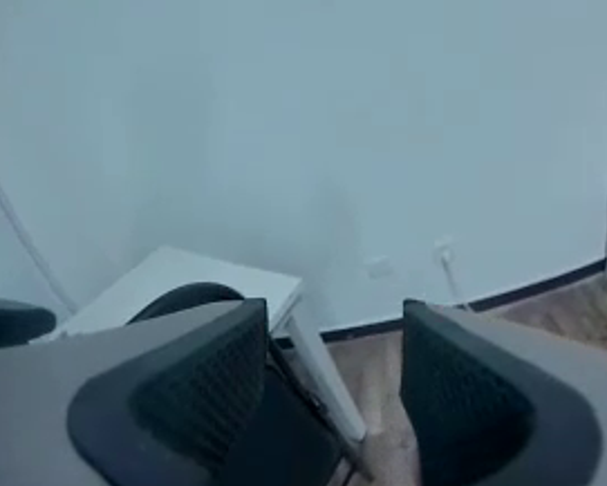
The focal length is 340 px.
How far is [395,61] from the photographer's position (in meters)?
0.841

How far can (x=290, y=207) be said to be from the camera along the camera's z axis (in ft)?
3.860

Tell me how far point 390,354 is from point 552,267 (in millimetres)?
753

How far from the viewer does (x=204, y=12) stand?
2.694 ft

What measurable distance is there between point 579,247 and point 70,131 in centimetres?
205.4

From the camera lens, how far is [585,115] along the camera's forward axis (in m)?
0.845

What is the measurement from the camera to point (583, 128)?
0.874 m

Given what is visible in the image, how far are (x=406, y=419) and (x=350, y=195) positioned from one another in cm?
81.8

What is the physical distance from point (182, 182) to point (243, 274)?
50.2 cm

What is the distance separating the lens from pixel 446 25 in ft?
2.483

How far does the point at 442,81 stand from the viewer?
857 mm

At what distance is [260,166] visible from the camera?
43.27 inches

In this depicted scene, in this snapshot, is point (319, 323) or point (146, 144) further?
point (319, 323)

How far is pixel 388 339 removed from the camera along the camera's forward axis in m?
1.462

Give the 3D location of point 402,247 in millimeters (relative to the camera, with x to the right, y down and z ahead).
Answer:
(356, 25, 1223)

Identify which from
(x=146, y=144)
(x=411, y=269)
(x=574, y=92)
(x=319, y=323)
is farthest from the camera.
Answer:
(x=319, y=323)

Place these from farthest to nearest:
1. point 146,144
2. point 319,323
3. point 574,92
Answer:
1. point 319,323
2. point 146,144
3. point 574,92

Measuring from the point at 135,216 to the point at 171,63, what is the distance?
62.9 centimetres

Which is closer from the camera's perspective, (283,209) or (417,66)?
(417,66)

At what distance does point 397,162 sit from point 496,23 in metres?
0.530

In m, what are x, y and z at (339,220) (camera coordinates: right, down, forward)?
(0.124, -0.075, 1.184)

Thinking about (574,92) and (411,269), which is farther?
(411,269)

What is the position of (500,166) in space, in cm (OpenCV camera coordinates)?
(65.4, -22.3, 99.3)
